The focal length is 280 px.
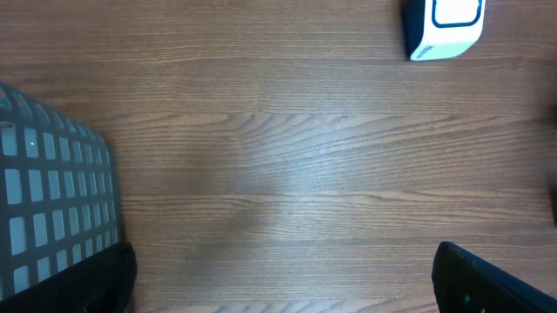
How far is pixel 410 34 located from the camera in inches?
17.36

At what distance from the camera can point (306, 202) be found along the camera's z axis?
43.0cm

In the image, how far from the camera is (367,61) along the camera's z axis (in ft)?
1.486

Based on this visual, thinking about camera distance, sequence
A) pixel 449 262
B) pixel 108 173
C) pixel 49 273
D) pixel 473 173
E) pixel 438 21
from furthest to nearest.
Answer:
pixel 473 173 → pixel 438 21 → pixel 108 173 → pixel 49 273 → pixel 449 262

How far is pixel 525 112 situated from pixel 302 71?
37.9 centimetres

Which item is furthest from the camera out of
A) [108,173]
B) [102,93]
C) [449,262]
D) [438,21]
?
[102,93]

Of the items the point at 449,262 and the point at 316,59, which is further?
the point at 316,59

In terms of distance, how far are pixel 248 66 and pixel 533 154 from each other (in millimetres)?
487

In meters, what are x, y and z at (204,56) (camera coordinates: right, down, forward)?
(-0.118, -0.157, 0.435)

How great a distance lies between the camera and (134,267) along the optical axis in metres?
0.095

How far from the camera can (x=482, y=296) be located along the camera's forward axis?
6.7 centimetres

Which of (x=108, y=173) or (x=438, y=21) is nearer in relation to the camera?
(x=108, y=173)

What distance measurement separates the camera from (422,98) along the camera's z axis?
45.5 centimetres

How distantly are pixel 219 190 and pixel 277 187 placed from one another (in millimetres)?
86

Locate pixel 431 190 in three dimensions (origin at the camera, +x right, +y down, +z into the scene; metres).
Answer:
(0.238, 0.053, 0.445)

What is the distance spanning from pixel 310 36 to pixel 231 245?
0.345m

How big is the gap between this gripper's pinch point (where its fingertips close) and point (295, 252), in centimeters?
34.7

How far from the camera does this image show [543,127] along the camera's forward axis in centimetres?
46.6

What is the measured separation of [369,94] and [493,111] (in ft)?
0.699

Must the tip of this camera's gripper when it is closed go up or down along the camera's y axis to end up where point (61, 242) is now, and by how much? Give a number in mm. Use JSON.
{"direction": "down", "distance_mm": 40}

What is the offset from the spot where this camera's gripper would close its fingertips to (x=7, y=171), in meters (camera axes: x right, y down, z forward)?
(-0.190, -0.024, 0.100)

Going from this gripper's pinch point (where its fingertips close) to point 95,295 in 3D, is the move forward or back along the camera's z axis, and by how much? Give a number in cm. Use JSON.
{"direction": "back", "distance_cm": 1.8}

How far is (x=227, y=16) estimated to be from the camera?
44.2 centimetres

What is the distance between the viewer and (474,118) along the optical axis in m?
0.459

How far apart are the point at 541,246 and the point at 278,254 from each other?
0.426 m

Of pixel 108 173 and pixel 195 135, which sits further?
pixel 195 135

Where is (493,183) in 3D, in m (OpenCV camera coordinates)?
(0.343, 0.043, 0.453)
